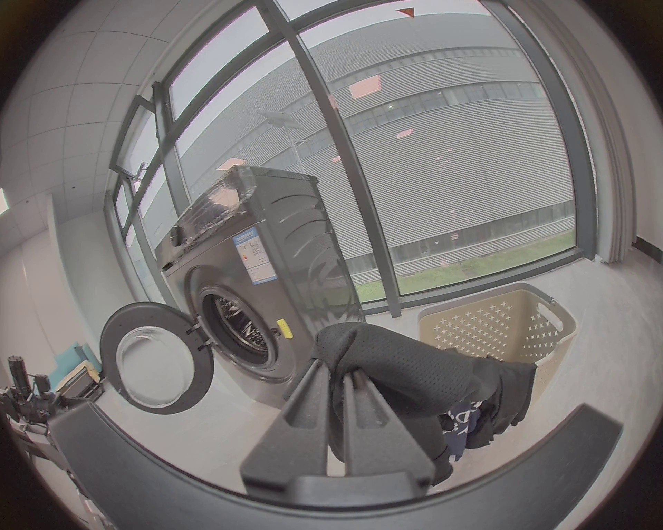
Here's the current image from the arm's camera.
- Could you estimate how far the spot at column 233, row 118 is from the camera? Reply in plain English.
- Estimated at 97.8 centimeters.
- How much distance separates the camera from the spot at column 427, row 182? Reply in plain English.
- It's 83.9 centimeters away.
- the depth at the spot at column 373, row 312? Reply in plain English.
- About 114.9 centimeters from the camera.
